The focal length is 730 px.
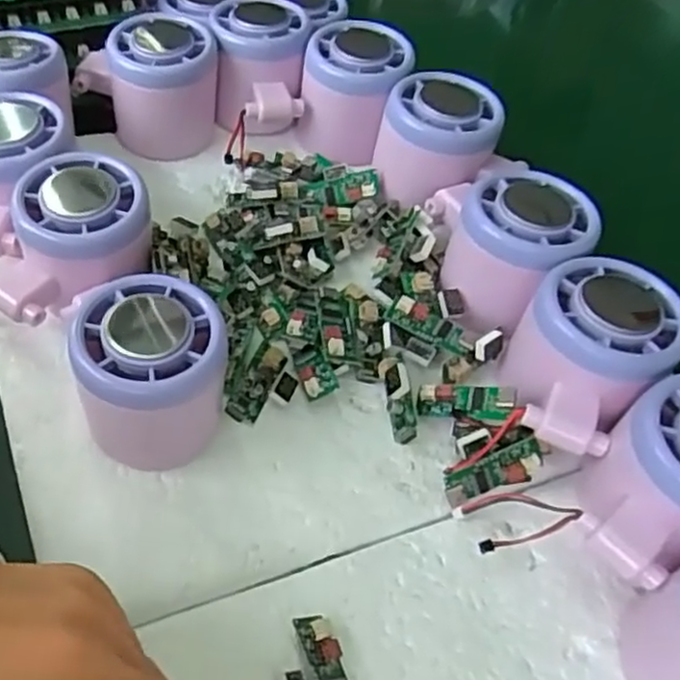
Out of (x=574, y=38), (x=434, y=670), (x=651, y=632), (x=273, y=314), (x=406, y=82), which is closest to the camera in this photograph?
(x=434, y=670)

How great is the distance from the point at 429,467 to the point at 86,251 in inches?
6.38

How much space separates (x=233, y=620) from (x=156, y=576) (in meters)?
0.032

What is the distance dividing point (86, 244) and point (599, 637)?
0.780 feet

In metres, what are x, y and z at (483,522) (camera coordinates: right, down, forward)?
(0.053, 0.071, 0.289)

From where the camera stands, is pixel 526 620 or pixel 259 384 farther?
pixel 259 384

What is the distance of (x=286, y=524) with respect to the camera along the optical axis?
26.8cm

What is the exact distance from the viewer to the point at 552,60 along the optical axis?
4.601ft

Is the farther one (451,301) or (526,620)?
(451,301)

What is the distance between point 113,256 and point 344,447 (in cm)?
12.2

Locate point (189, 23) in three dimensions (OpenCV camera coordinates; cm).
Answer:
(-8.0, -16.3, 37.4)

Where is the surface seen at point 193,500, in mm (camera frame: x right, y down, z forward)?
(-57, 62, 269)

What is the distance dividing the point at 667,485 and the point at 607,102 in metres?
1.345

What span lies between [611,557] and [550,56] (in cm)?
130.6

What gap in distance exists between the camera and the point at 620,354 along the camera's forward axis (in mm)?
280

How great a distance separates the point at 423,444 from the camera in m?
0.304

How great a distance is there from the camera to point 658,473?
0.262m

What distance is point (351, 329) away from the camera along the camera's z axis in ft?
1.061

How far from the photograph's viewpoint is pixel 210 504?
26.9cm

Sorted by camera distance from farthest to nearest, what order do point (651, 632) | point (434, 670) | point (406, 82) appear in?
point (406, 82) > point (651, 632) > point (434, 670)

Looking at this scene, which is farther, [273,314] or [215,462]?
[273,314]

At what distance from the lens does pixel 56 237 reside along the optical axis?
0.894ft

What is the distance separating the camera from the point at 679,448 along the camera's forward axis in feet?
0.853
